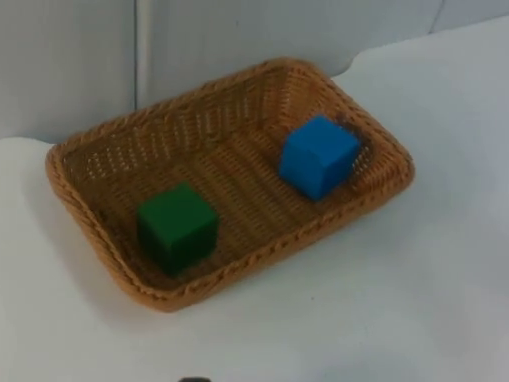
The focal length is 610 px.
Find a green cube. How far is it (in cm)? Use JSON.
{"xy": [178, 224], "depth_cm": 49.2}
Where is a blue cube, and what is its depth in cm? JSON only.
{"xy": [320, 152], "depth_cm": 55.2}
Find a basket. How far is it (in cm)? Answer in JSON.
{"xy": [216, 137], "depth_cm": 61.7}
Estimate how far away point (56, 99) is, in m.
0.60
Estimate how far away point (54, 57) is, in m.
0.57
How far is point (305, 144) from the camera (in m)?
0.56
